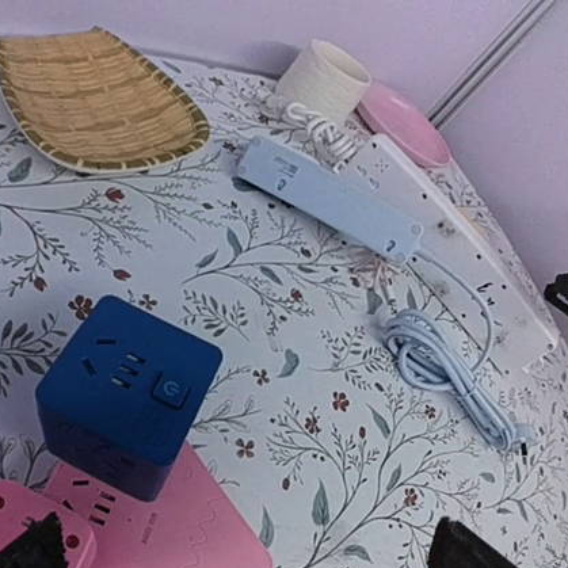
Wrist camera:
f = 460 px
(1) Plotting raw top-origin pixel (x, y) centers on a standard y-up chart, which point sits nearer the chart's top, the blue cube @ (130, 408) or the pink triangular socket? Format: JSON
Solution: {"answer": "the pink triangular socket"}
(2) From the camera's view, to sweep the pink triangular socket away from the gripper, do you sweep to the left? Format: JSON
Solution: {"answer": "yes"}
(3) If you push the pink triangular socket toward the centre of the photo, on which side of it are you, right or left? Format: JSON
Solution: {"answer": "left"}
